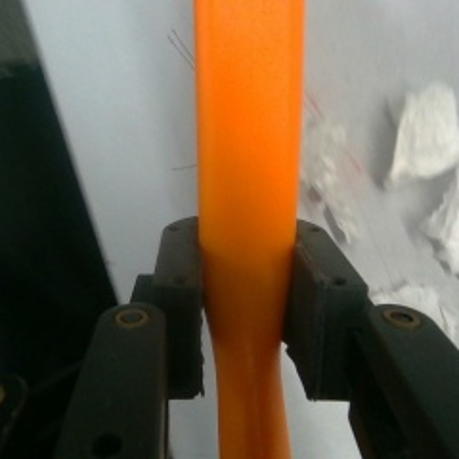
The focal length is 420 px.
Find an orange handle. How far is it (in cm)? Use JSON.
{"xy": [247, 29], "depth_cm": 7.9}
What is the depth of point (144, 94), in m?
0.187
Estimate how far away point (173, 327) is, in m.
0.078
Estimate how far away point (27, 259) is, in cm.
28.2
